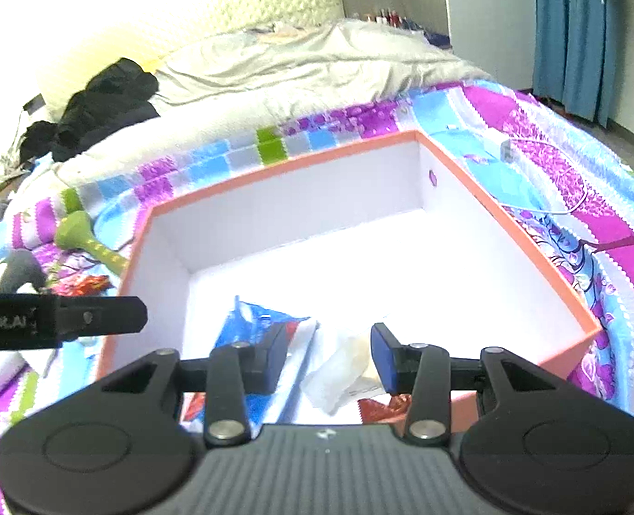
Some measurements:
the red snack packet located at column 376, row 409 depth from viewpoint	9.3 inches
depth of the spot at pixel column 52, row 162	36.8 inches
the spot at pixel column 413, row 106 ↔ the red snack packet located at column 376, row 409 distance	22.1 inches
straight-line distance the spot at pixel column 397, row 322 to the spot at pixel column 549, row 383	9.2 inches
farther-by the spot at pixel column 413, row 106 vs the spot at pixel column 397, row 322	11.7 inches
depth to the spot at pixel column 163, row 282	14.4 inches
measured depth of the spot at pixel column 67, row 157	32.9 inches
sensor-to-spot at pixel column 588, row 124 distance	58.0 inches
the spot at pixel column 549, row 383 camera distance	2.7 inches
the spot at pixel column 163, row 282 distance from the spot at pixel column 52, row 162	40.7 inches
